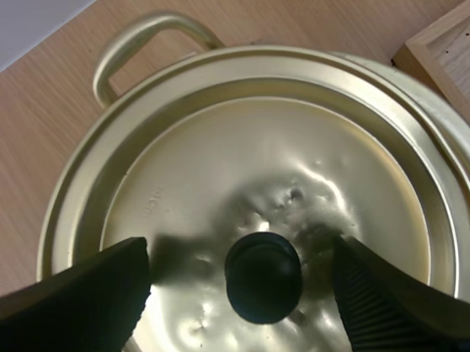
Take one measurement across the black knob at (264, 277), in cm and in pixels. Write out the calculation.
True span ≈ 2.4 cm
Endpoints: (226, 281), (301, 274)
Apparent span = √((301 - 226)² + (281 - 274)²) = 75 px
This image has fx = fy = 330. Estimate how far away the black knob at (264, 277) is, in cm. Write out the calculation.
Distance = focal length · true span / apparent span = 330 · 2.4 / 75 = 10.6 cm
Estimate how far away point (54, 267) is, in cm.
12.6
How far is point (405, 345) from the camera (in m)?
0.064
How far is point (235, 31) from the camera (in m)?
0.210
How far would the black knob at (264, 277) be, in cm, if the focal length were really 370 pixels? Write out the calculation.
Distance = focal length · true span / apparent span = 370 · 2.4 / 75 = 11.8 cm
